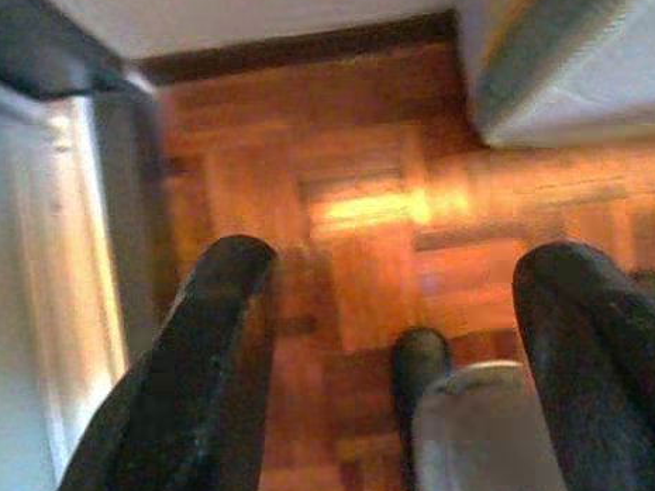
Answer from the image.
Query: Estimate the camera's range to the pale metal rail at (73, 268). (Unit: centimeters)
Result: 60 cm
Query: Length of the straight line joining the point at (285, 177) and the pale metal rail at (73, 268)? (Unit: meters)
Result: 0.24 m
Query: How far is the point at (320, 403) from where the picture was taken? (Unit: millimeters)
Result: 666 mm
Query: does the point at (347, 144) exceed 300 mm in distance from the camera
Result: yes
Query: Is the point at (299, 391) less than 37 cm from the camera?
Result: no
